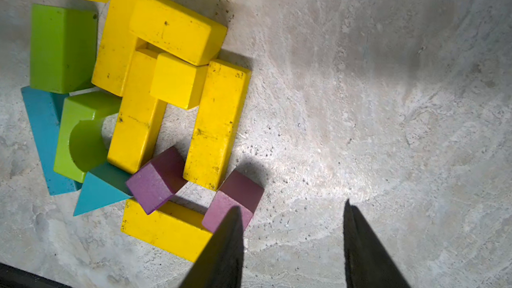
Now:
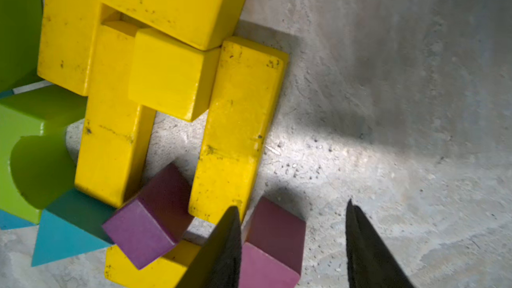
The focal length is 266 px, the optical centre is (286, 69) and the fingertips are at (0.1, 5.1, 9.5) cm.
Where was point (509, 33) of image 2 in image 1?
[383, 57]
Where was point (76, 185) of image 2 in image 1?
[108, 159]
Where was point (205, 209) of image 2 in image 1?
[194, 174]
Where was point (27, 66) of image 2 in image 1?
[85, 77]
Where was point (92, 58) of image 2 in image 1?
[128, 72]
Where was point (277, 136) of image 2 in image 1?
[244, 125]
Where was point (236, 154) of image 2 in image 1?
[216, 134]
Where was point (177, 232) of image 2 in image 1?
[175, 189]
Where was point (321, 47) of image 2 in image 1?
[271, 66]
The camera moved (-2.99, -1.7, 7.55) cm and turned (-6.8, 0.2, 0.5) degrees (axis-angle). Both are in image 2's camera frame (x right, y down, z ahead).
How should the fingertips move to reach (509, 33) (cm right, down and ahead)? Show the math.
Same point in image 1: (383, 57)
Lens distortion: small
Corrected for the turn = (383, 57) rotated by (6.8, -0.2, -0.5) degrees = (383, 24)
Shift in x = 383 - 509 = -126 px
Pixels from centre = 383 - 286 = 97 px
Depth = (focal length * move right - pixels from centre * move ahead) / shift = (266 * (-2.99) - 97 * 7.55) / (-126) = (-795.34 - 732.35) / (-126) = -1527.69 / (-126) = 12.1 cm
Right of the camera = (x - centre x) * depth / focal length = (509 - 286) * 12.1 / 266 = 10.1 cm
Down from the camera = (y - centre y) * depth / focal length = (33 - 69) * 12.1 / 266 = -1.6 cm
From the fingertips = (right, down, depth) - fingertips = (10.1, -1.6, 12.1) - (0.1, 5.1, 9.5) = (10.0, -6.7, 2.6) cm
Between the fingers? no
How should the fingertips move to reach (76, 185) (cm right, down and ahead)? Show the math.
Same point in image 1: (108, 159)
Lens distortion: small
Corrected for the turn = (108, 159) rotated by (6.8, -0.2, -0.5) degrees = (113, 127)
Shift in y = 127 - 185 = -58 px
Pixels from centre = 127 - 69 = 58 px
Depth = (focal length * move down - pixels from centre * move ahead) / shift = (266 * (-1.7) - 58 * 7.55) / (-58) = (-452.2 - 437.9) / (-58) = -890.1 / (-58) = 15.3 cm
Right of the camera ≈ -12.2 cm
Down from the camera ≈ 6.2 cm
From the fingertips = (right, down, depth) - fingertips = (-12.2, 6.2, 15.3) - (0.1, 5.1, 9.5) = (-12.3, 1.1, 5.8) cm
Between the fingers? no
